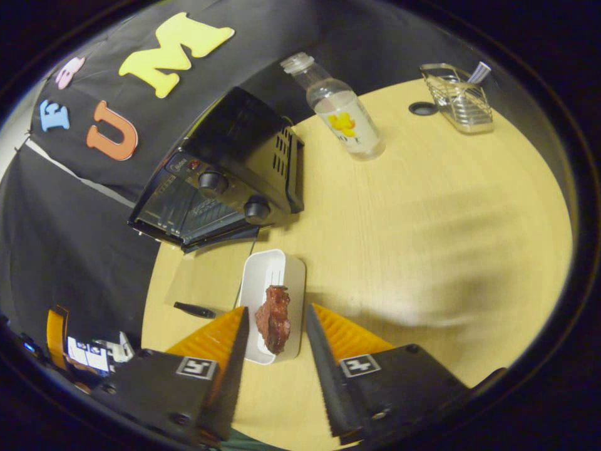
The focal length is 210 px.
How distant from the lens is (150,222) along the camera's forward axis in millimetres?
377

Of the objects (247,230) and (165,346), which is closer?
(247,230)

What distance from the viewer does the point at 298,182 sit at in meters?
0.343

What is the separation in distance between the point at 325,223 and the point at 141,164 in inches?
34.19

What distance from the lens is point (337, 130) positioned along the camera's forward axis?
0.232m

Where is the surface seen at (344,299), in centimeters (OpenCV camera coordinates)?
(5.0, 9.0, 20.3)

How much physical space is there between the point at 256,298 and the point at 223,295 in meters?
0.111

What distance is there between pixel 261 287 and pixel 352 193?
189 millimetres

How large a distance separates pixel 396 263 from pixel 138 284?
138.5 cm

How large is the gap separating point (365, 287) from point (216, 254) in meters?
0.315

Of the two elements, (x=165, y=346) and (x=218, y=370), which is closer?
(x=218, y=370)

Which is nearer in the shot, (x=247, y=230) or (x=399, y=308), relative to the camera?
(x=399, y=308)

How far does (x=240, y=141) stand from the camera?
0.230 m

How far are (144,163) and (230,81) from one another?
1.850 ft

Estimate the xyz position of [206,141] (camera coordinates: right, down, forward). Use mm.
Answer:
(-101, -107, 187)

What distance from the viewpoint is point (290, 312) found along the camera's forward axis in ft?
0.659

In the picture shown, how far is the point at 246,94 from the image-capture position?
284 millimetres

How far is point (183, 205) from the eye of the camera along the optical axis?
46.5cm

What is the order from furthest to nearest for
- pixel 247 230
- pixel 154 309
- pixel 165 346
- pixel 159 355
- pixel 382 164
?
pixel 154 309
pixel 165 346
pixel 247 230
pixel 382 164
pixel 159 355

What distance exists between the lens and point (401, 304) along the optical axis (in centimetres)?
16.4

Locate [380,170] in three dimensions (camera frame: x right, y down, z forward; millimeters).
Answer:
(112, -84, 252)

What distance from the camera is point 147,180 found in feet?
2.400

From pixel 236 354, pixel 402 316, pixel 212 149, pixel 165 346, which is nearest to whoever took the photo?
pixel 236 354
